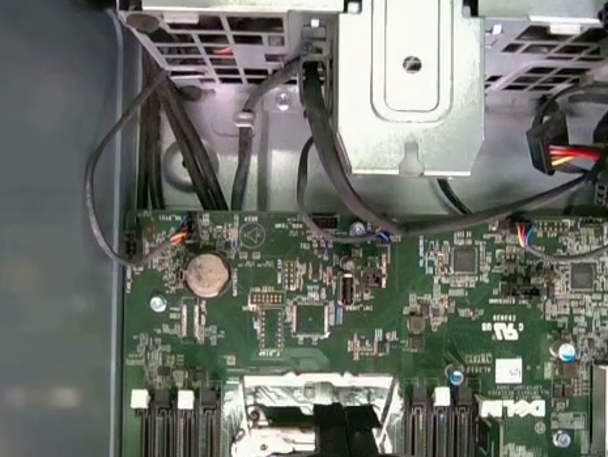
<question>Tell me the distance from the viewpoint to the metal drive cage near [409, 47].
[1] 16.7 centimetres [2] 67.8 centimetres [3] 8.3 centimetres [4] 33.7 centimetres</question>
<answer>1</answer>
<question>Tell me if the shiny cover near [267, 409] is nearer to the camera than 15 centimetres.
[1] No [2] Yes</question>
<answer>1</answer>
<question>how far away is pixel [122, 422] from the camera in this shot
[1] 24.5 centimetres [2] 98.9 centimetres [3] 62.1 centimetres [4] 39.0 centimetres</question>
<answer>1</answer>
<question>What's the z-distance of pixel [267, 144] from the camera?
[1] 12.0 centimetres [2] 26.3 centimetres</question>
<answer>2</answer>
<question>What is the distance between the camera and pixel [217, 338]?
[1] 24.7 centimetres [2] 15.3 centimetres</question>
<answer>1</answer>
<question>What's the depth of pixel [538, 128] in this frame?
[1] 43.7 centimetres [2] 20.9 centimetres</question>
<answer>2</answer>
<question>Is pixel [55, 202] nearer the camera than pixel [395, 346], or is it the reverse?
[1] pixel [395, 346] [2] pixel [55, 202]</question>
<answer>2</answer>
<question>What is the true 3D distance from the shiny cover near [267, 409] to the metal drive cage near [409, 47]?
[1] 17.3 centimetres [2] 8.6 centimetres [3] 34.8 centimetres [4] 4.3 centimetres</question>
<answer>1</answer>
